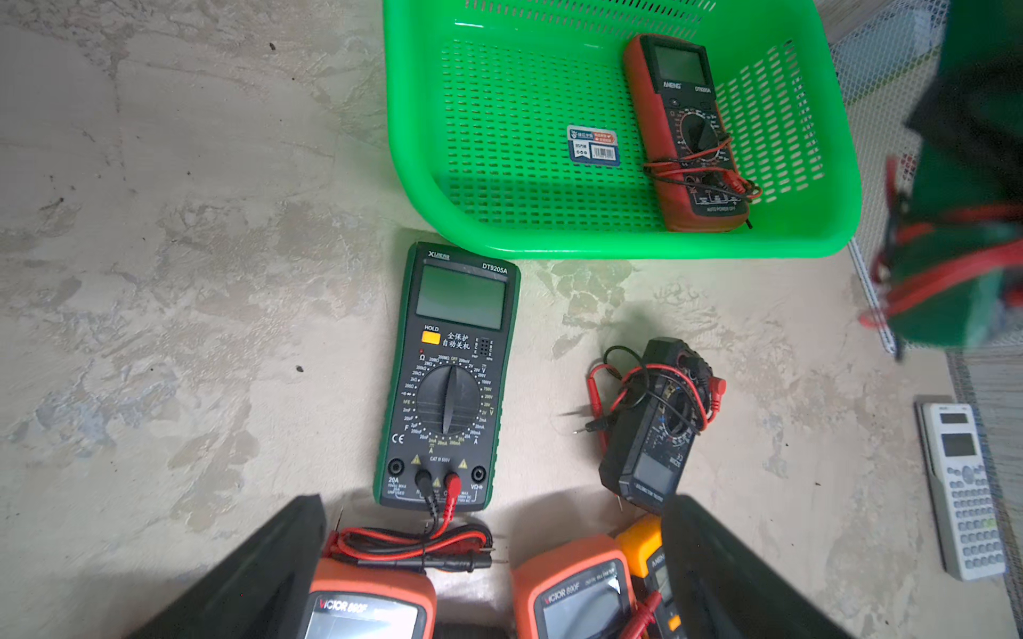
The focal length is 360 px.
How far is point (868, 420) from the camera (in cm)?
38.7
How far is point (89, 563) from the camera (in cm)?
19.6
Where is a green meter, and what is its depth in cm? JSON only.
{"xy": [448, 376], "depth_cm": 24.4}
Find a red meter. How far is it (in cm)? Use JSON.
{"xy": [685, 131], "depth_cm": 32.6}
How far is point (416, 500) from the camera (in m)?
0.226
